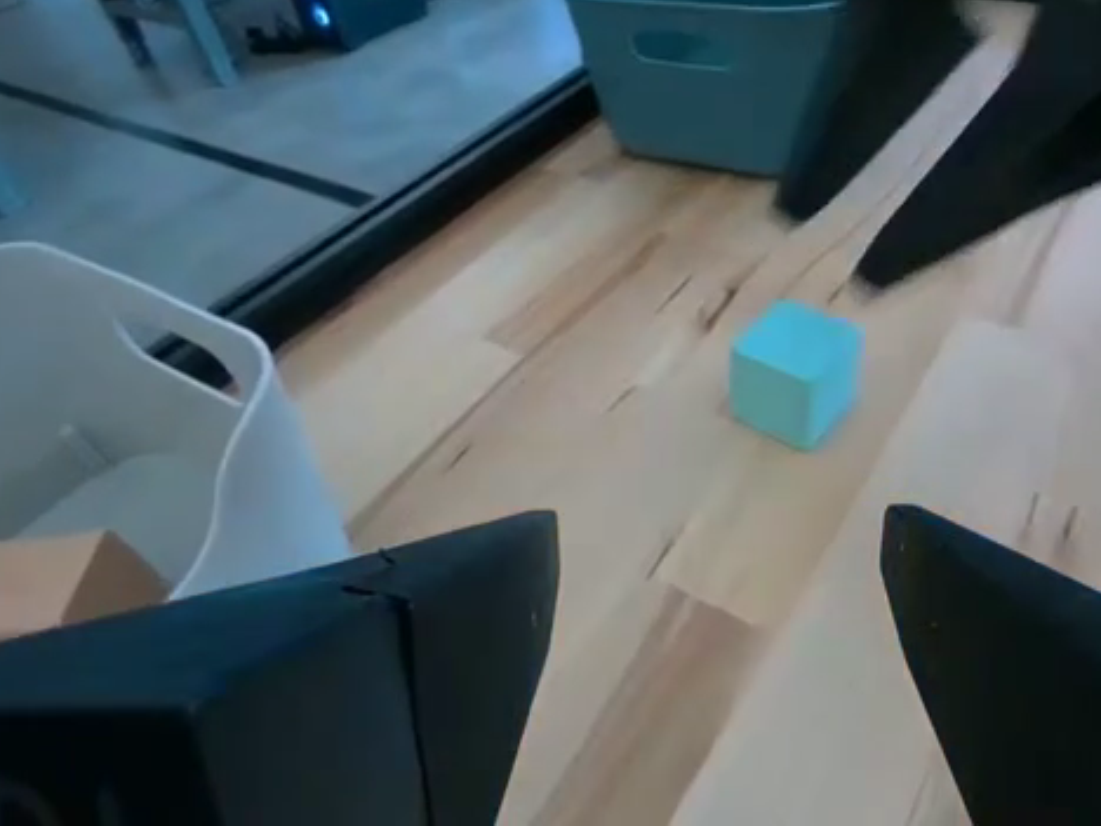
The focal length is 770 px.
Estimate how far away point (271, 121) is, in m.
2.522
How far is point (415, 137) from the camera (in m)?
2.335
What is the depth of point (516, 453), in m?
0.250
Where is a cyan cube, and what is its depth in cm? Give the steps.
Location: (798, 370)
Opposite edges: (768, 436), (818, 311)
Apparent size = √((818 - 768)² + (436 - 311)²) = 135 px
Real size ≈ 4.2 cm
Distance = focal length · real size / apparent size = 770 · 4.2 / 135 = 24.0 cm
